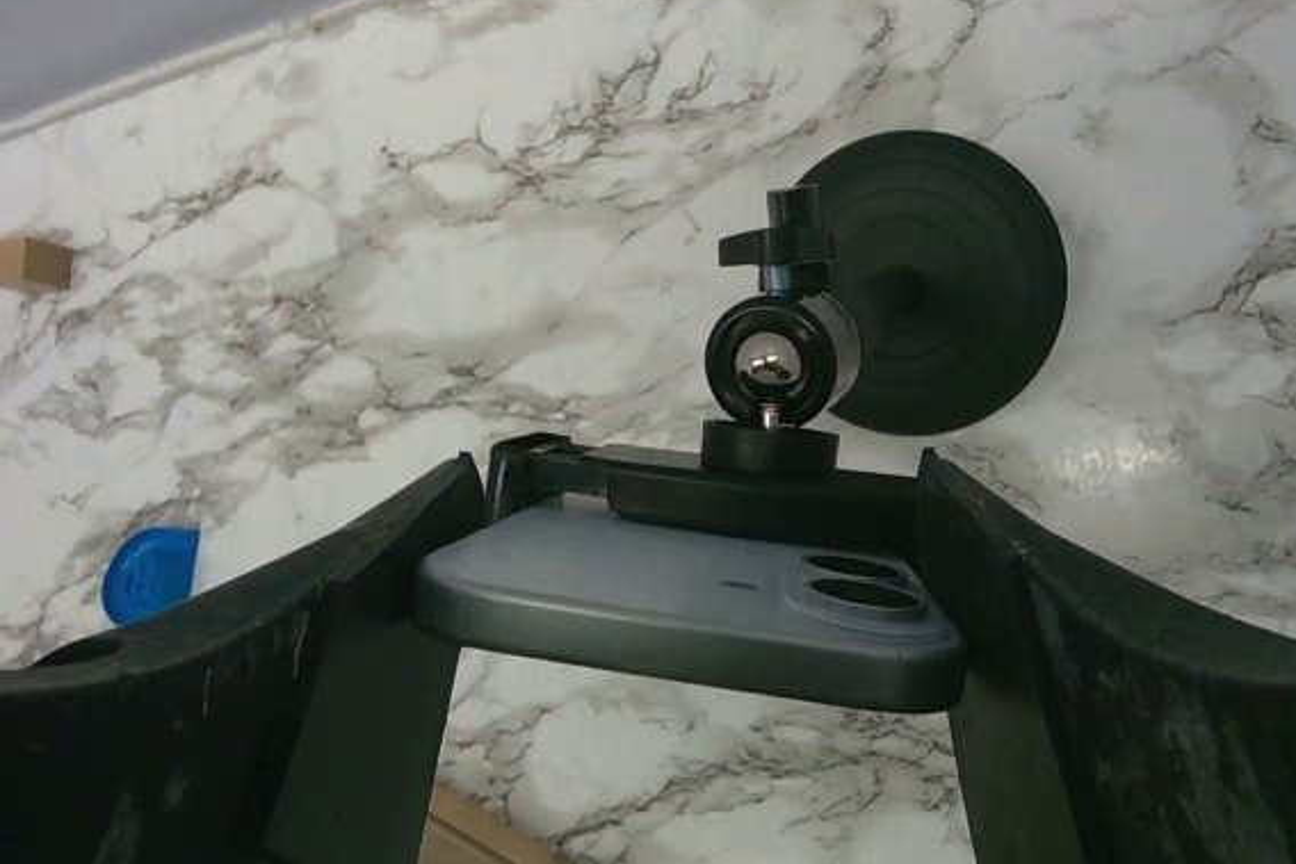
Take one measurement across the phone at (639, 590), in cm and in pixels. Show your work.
Physical size ≈ 7.0 cm
Edges: (427, 556), (961, 642)
Size in the image = √((961 - 427)² + (642 - 556)²) = 541 px
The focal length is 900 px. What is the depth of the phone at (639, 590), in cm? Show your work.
Depth = focal length · physical size / size in the image = 900 · 7.0 / 541 = 11.6 cm
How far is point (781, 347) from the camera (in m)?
0.18
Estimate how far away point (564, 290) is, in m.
0.40
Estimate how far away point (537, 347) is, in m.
0.40
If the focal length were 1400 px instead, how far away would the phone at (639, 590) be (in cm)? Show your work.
Depth = focal length · physical size / size in the image = 1400 · 7.0 / 541 = 18.1 cm
